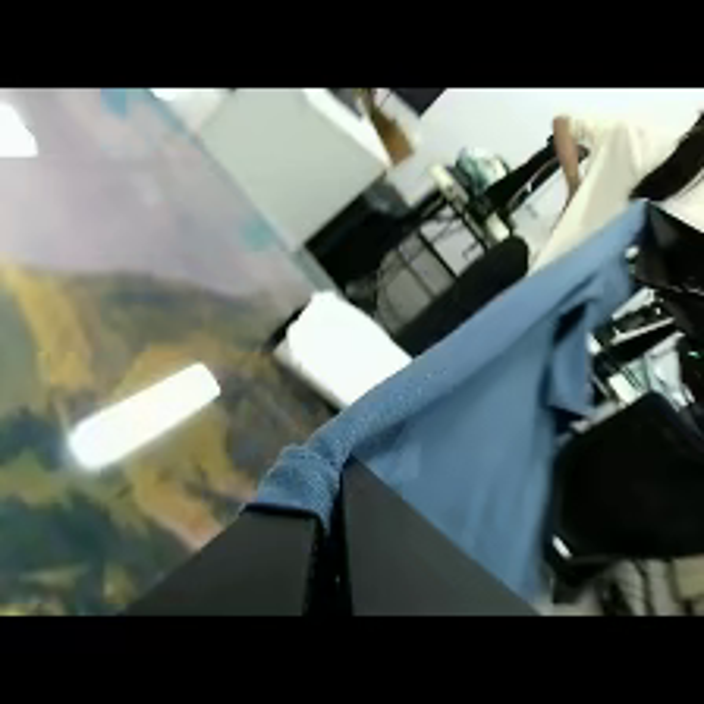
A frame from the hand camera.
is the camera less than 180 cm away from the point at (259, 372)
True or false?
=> true
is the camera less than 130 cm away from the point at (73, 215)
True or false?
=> true
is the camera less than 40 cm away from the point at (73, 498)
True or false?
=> false
